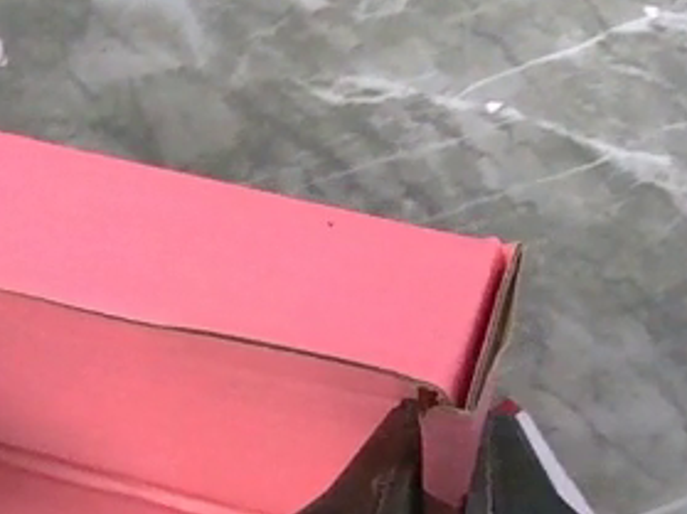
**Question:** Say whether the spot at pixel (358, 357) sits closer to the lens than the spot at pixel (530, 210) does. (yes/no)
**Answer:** Yes

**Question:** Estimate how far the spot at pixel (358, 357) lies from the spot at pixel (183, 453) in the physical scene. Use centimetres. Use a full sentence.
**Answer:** The distance separating the spot at pixel (183, 453) and the spot at pixel (358, 357) is roughly 7.3cm.

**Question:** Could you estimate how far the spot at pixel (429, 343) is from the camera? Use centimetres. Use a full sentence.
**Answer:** Relative to the camera, the spot at pixel (429, 343) sits at a depth of 10.5cm.

